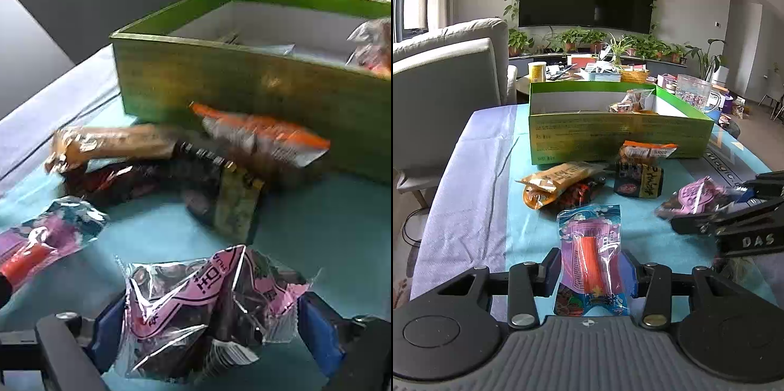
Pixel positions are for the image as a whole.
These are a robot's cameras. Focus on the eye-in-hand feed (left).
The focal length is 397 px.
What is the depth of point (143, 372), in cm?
11.6
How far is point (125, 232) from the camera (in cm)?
22.1
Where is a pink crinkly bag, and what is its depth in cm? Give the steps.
Location: (211, 312)
Edges: (200, 258), (220, 367)
Size in pixels = sqrt((220 - 200)^2 + (367 - 258)^2) = 111 px
True size: about 3.7 cm
Distance from the camera = focal length * true size / size in pixels = 397 * 3.7 / 111 = 13.2 cm
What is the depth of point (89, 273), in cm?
20.0
